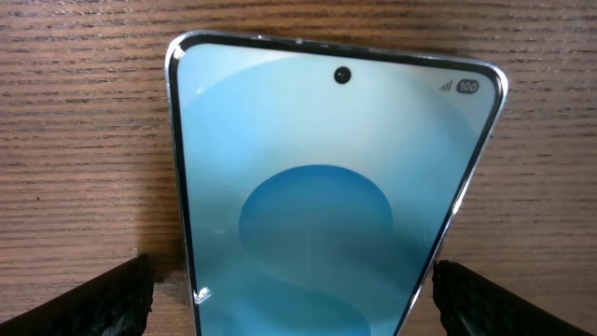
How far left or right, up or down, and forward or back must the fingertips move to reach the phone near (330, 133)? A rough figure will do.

1cm right, 5cm up and 1cm back to reach the phone.

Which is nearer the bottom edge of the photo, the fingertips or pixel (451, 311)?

Pixel (451, 311) is closer to the bottom edge than the fingertips.

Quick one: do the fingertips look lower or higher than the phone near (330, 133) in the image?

The fingertips are lower in the image.

